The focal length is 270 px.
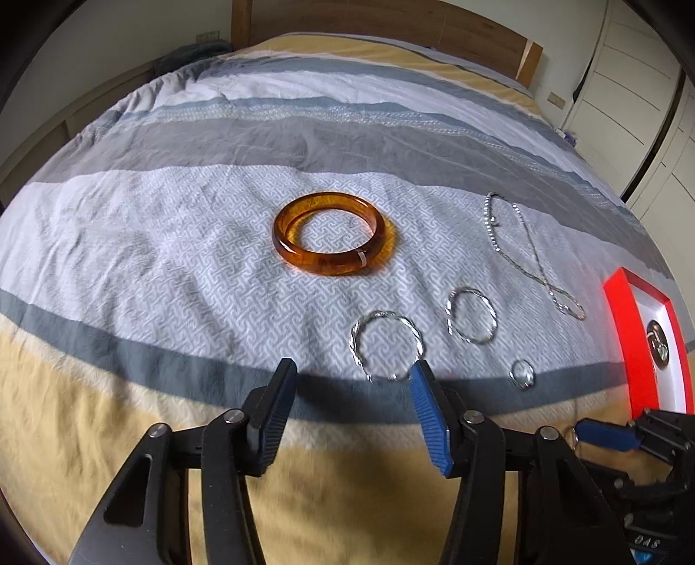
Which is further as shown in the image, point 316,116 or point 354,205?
point 316,116

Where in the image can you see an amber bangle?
(329,234)

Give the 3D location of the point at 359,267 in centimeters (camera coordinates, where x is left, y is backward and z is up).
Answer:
(-0.4, -16.1, 1.7)

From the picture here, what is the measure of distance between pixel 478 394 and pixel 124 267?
24.3cm

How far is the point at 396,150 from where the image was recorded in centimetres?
26.6

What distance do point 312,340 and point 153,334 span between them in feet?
0.305

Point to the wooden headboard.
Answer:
[391, 26]

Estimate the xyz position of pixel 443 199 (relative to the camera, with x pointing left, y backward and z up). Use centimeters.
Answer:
(-8.2, -22.2, 8.7)

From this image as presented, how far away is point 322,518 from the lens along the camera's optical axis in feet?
0.286

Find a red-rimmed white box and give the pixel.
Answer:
(621,313)

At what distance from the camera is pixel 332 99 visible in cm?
36.6

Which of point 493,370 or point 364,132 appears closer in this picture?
point 493,370

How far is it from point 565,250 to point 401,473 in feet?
0.893

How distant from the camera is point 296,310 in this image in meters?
0.144

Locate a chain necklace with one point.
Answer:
(521, 257)

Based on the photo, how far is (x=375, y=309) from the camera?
0.151 m

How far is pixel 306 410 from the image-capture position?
118 millimetres

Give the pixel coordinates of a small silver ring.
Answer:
[524,373]

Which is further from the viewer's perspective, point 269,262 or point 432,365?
point 269,262

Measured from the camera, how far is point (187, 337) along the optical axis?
0.405ft

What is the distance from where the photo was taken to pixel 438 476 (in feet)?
0.350

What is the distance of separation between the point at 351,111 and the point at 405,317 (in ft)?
1.145
